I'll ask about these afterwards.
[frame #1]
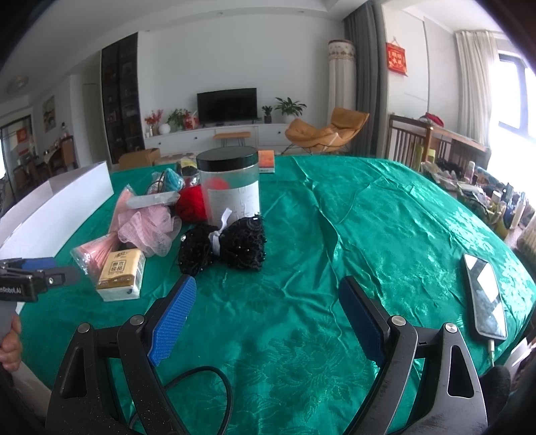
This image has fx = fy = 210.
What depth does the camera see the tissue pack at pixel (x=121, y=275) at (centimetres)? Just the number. 19.5
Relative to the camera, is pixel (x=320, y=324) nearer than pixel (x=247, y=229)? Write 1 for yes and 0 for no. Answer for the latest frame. 1
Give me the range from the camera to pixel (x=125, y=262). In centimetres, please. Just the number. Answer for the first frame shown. 21.5
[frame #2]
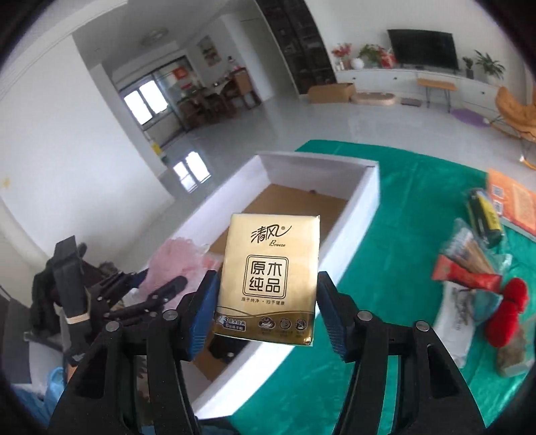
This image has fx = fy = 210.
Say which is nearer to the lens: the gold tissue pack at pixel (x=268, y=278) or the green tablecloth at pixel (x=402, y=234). gold tissue pack
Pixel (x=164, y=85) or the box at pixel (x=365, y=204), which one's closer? box at pixel (x=365, y=204)
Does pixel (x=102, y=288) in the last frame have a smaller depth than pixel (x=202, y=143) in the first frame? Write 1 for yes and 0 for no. 1
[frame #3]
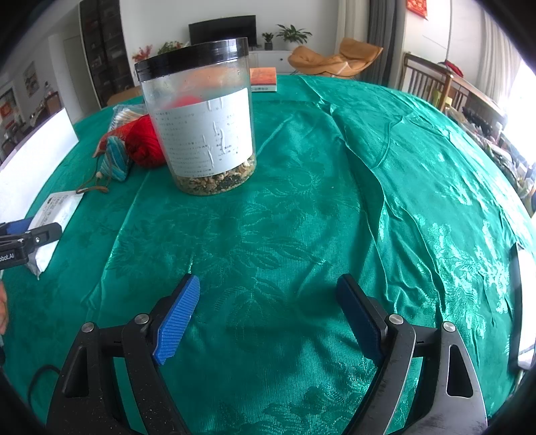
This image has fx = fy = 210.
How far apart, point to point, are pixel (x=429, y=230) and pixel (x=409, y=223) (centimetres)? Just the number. 2.3
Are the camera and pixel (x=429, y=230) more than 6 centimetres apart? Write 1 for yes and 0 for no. 1
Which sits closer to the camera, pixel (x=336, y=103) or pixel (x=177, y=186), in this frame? pixel (x=177, y=186)
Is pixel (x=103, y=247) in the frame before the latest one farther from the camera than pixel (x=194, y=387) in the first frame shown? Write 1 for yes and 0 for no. 1
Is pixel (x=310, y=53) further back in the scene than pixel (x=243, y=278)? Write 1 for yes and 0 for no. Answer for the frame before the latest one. 1
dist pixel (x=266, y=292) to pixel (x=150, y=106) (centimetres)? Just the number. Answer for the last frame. 14.5
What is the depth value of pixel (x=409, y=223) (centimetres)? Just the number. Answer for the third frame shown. 14.3
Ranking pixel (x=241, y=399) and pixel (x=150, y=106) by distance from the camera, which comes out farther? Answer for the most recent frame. pixel (x=150, y=106)
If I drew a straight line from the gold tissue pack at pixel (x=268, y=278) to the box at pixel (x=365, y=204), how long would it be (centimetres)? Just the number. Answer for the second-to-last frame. 26.7
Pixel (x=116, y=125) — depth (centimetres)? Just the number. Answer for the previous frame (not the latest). 138.6
